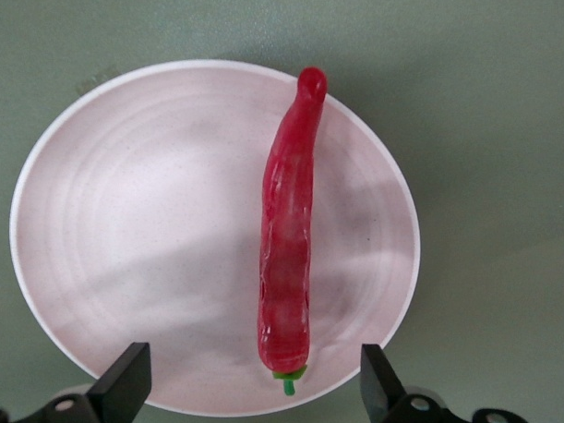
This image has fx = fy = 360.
The photo places point (522,35) at a depth of 17 centimetres.
From the viewpoint of this photo, point (555,368) is 24 centimetres away.
From the lens, point (404,335) is about 23 centimetres away.
Going straight from point (383,301) to point (296,245) covers 6 centimetres.
Of point (383,301) and point (296,245), the more distant from the viewpoint is point (383,301).
The 3D distance between point (410,270) and point (522,35) comes to 12 centimetres.
